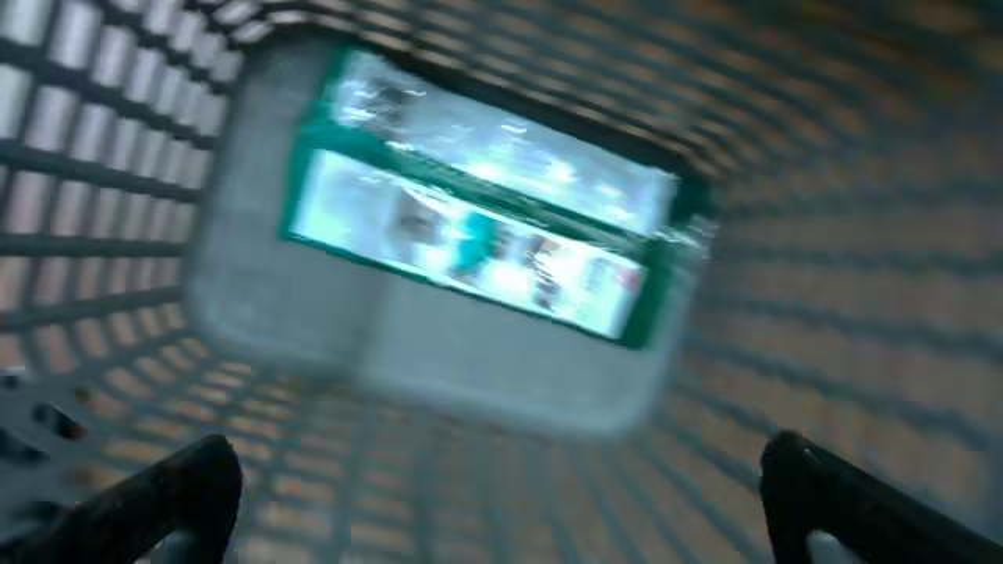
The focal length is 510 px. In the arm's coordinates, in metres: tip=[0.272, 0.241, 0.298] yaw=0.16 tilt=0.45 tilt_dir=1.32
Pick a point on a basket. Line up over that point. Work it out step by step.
Basket: at (94, 173)
Where the gripper would land: (426, 312)
Gap right in the image ≈ -0.160 m
Gap up in the image ≈ 0.077 m
Image right, in the arm's axes = (cos(yaw), sin(yaw)) = (cos(0.16), sin(0.16)) = (0.987, 0.159)
Image up, in the arm's axes = (-sin(yaw), cos(yaw)) = (-0.159, 0.987)
Move = gap right * image right + gap up * image up = -0.160 * (0.987, 0.159) + 0.077 * (-0.159, 0.987) = (-0.170, 0.051) m
Target = tip + move = (0.272, 0.241) + (-0.170, 0.051) = (0.102, 0.292) m
Distance to move = sqrt((-0.170)^2 + 0.051^2) = 0.177 m
Lined up before moving (within 0.02 m)? 0.177 >= 0.02, so no
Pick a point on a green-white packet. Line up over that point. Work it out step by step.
Green-white packet: at (488, 235)
Where the gripper would land: (426, 312)
Gap right in the image ≈ 0.044 m
Gap up in the image ≈ 0.057 m
Image right, in the arm's axes = (cos(yaw), sin(yaw)) = (cos(0.16), sin(0.16)) = (0.987, 0.159)
Image up, in the arm's axes = (-sin(yaw), cos(yaw)) = (-0.159, 0.987)
Move = gap right * image right + gap up * image up = 0.044 * (0.987, 0.159) + 0.057 * (-0.159, 0.987) = (0.034, 0.063) m
Target = tip + move = (0.272, 0.241) + (0.034, 0.063) = (0.306, 0.304) m
Distance to move = sqrt(0.034^2 + 0.063^2) = 0.072 m
Lined up before moving (within 0.02 m)? 0.072 >= 0.02, so no
